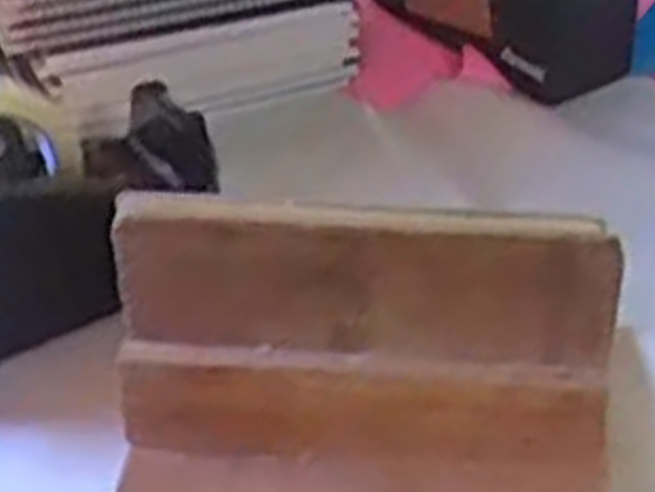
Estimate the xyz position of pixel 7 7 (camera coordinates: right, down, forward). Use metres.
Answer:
(-0.180, -0.134, 0.758)

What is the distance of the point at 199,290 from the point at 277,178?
35.4 cm

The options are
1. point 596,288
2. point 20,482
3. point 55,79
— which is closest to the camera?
point 596,288

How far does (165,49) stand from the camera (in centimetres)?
82.1

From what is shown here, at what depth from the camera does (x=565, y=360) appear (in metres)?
0.543

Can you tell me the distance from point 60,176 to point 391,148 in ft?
0.871

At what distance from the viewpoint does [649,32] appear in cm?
91.4

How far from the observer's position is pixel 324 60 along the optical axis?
0.844 m

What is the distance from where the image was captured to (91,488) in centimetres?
57.3

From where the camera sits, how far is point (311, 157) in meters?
0.887

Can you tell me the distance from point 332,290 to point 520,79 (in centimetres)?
31.8

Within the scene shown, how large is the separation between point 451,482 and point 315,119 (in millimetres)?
359

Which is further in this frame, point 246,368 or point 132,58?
point 132,58

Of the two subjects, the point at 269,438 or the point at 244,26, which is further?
the point at 244,26

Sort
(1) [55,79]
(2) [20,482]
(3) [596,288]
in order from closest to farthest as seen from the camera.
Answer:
(3) [596,288]
(2) [20,482]
(1) [55,79]

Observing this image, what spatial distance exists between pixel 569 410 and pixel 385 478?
0.081m

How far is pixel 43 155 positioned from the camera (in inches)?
26.28

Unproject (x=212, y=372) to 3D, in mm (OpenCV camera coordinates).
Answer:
(-47, 52, 561)

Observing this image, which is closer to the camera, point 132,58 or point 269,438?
point 269,438

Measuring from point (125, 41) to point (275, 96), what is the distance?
0.107 m

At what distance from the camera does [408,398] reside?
55.7 centimetres

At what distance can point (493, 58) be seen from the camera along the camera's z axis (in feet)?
2.708

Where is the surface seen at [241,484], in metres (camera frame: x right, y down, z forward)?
(-0.035, 0.098, 0.564)
